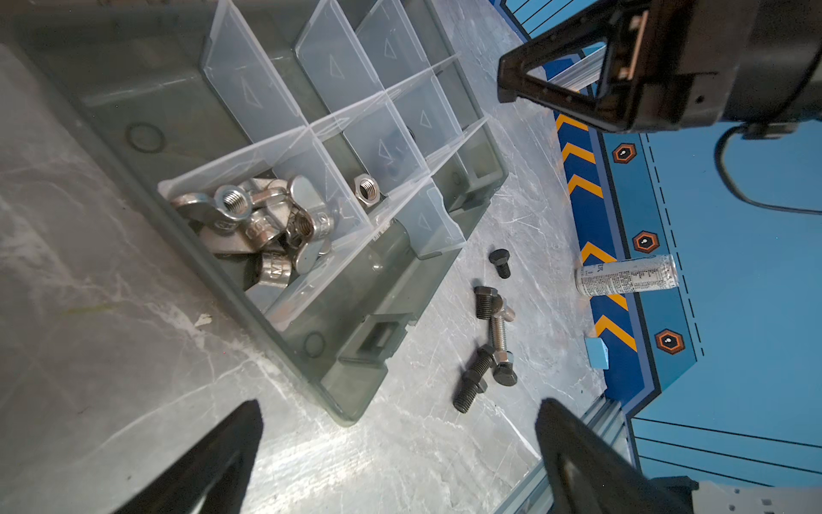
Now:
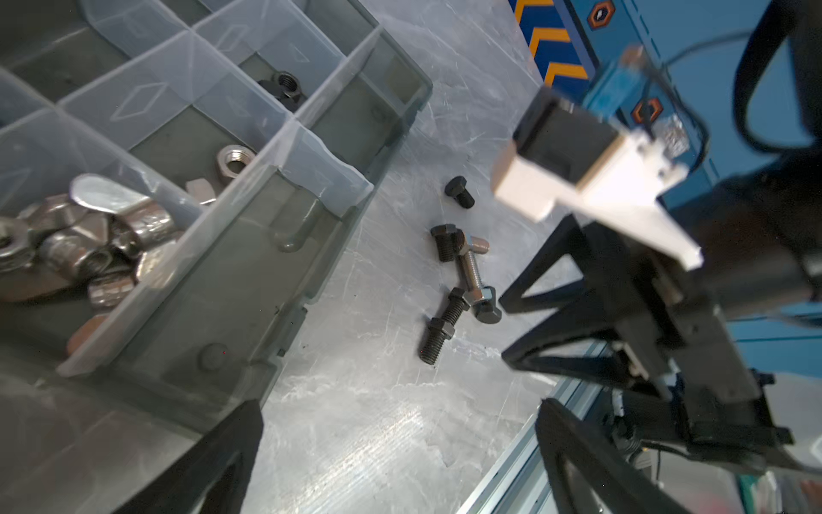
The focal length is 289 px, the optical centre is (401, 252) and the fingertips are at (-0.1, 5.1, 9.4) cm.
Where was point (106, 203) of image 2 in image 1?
[302, 200]
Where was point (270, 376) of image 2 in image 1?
[383, 376]
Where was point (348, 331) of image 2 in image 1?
[405, 355]
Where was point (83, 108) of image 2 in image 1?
[316, 129]
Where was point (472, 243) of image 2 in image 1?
[505, 310]
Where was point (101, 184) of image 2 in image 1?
[306, 186]
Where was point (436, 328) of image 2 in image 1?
[471, 379]
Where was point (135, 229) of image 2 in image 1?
[313, 225]
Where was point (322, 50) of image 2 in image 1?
[446, 123]
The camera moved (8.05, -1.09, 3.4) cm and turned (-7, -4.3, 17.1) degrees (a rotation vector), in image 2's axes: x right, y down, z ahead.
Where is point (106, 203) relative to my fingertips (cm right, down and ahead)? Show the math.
Same point in image 1: (302, 200)
Lens distortion: small
With the camera's turn undone = (302, 200) rotated by (7, 4.3, -17.1) degrees = (307, 193)
Parallax in x = 307 - 106 = 201 px
Pixels from centre = 307 - 401 = -94 px
Depth = (focal length × move right - pixels from centre × move ahead) / parallax = (289 × 8.05 - (-94) × 3.4) / 201 = (2326.45 - (-319.6)) / 201 = 2646.05 / 201 = 13.2 cm
Right of the camera = (x - centre x) × depth / focal length = (106 - 401) × 13.2 / 289 = -13.5 cm
Down from the camera = (y - centre y) × depth / focal length = (203 - 252) × 13.2 / 289 = -2.2 cm
From the fingertips = (right, down, depth) - fingertips = (-13.5, -2.2, 13.2) - (-0.1, 5.1, 9.4) = (-13.4, -7.3, 3.8) cm
Would the fingertips close on that exact spot? no
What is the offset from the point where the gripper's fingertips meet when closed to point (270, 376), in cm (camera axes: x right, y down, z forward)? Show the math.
Same point in image 1: (383, 376)
Lens distortion: small
With the camera's turn undone = (383, 376) rotated by (7, 4.3, -17.1) degrees = (435, 333)
Parallax in x = 435 - 270 = 165 px
Pixels from centre = 435 - 401 = 34 px
Depth = (focal length × move right - pixels from centre × move ahead) / parallax = (289 × 8.05 - 34 × 3.4) / 165 = (2326.45 - 115.6) / 165 = 2210.85 / 165 = 13.4 cm
Right of the camera ≈ -6.1 cm
Down from the camera ≈ 5.4 cm
From the fingertips = (right, down, depth) - fingertips = (-6.1, 5.4, 13.4) - (-0.1, 5.1, 9.4) = (-6.0, 0.3, 4.0) cm
Would the fingertips close on that exact spot? no
